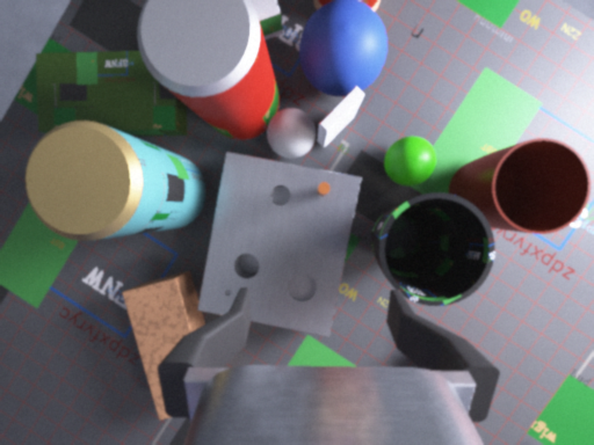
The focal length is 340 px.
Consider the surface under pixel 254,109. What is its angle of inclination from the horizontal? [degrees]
90°.
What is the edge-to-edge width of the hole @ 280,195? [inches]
0.6 inches.
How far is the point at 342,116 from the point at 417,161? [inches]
2.7 inches.
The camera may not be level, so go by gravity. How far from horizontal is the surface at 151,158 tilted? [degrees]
90°.
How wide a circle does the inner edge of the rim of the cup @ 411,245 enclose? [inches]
2.4 inches.
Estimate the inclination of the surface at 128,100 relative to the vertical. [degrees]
90°.
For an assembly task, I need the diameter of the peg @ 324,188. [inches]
0.3 inches.
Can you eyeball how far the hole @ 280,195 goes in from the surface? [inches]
0.5 inches.
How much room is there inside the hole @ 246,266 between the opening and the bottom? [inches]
0.9 inches.
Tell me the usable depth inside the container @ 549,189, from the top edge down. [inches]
2.8 inches.
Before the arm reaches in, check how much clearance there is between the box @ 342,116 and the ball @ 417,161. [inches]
1.6 inches.
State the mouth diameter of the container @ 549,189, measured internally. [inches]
2.3 inches.
